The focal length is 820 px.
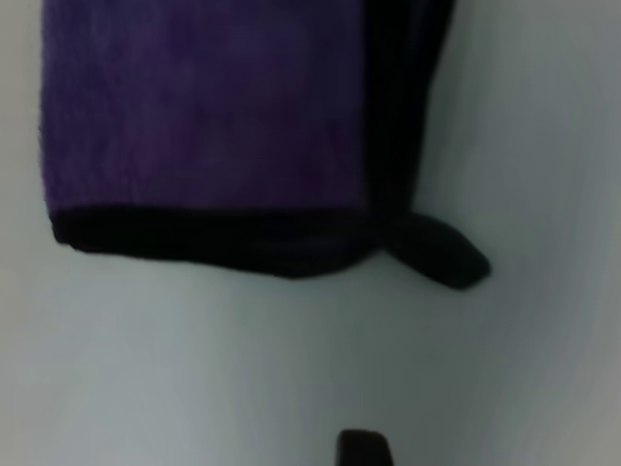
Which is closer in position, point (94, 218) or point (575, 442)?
point (94, 218)

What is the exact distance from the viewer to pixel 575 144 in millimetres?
280

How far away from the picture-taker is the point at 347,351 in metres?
0.275

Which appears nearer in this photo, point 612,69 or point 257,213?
point 257,213

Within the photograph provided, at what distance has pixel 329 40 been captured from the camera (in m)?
0.246

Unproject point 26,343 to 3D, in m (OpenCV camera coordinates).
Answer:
(-0.091, 0.035, 0.261)

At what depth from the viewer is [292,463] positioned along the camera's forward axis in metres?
0.276

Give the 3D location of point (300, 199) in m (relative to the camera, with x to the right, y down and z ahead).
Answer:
(-0.003, -0.010, 0.250)

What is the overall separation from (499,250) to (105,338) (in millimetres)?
133

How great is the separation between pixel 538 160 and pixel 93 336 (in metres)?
0.157

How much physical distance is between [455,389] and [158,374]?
0.100 m

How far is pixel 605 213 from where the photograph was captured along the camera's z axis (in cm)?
28.4

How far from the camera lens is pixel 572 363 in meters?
0.287

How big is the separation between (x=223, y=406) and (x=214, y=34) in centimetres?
11.9

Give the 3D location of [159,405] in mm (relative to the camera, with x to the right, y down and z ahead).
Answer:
(-50, 57, 268)

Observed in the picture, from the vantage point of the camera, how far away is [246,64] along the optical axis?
24.2 centimetres

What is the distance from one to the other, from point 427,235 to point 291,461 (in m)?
0.088

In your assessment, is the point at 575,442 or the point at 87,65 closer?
the point at 87,65

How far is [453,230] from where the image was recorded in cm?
27.2

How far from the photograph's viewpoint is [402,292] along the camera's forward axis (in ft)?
0.906

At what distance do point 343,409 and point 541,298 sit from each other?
0.076 meters
